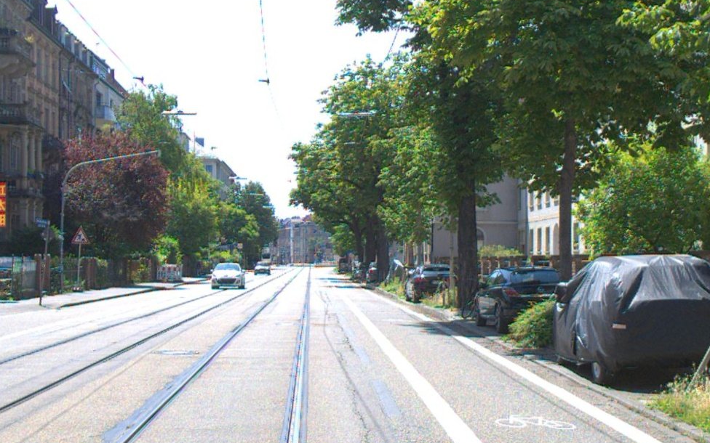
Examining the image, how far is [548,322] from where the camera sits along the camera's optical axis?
878 inches

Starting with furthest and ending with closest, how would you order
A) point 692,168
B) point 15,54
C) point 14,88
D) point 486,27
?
point 14,88, point 15,54, point 692,168, point 486,27

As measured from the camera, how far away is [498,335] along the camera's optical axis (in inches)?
1021

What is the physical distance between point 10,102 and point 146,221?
998cm

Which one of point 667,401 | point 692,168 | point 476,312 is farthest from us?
point 692,168

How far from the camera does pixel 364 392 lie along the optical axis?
1408 cm

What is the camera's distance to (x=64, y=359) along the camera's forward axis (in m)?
18.5

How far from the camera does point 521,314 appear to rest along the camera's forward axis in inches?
911

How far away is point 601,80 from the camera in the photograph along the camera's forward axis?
66.9ft

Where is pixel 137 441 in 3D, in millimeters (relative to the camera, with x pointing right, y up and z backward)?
(-1872, -1805, -10034)

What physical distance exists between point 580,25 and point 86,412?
12953 mm

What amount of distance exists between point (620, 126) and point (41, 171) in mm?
50251

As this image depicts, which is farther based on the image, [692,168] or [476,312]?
[692,168]

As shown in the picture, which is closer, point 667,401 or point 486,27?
point 667,401

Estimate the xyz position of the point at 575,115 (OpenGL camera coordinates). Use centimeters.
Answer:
(403, 186, -2160)

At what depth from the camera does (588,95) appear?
22795 mm

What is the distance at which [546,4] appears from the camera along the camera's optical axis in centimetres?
2058

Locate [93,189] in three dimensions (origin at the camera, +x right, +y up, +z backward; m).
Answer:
(-14.87, 1.76, -66.76)

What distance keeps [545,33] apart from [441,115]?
1357 cm

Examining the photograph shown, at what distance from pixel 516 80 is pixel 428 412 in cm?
928

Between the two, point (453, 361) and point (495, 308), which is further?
point (495, 308)

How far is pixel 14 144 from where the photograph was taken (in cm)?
6838

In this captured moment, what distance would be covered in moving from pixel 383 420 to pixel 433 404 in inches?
64.1
